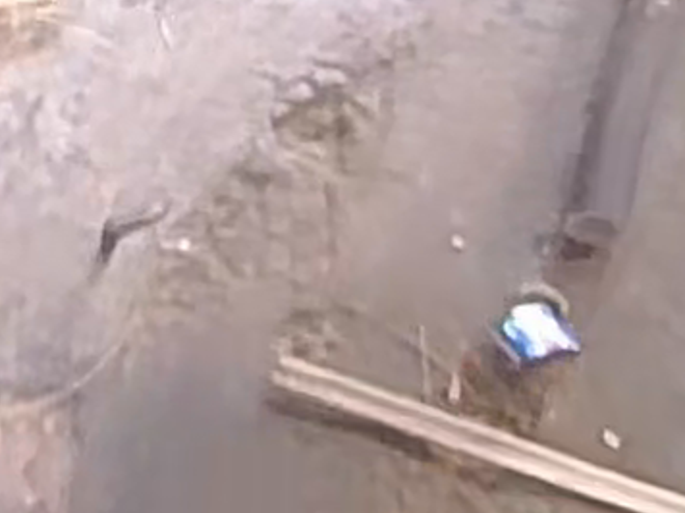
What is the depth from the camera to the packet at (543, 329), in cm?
163.3
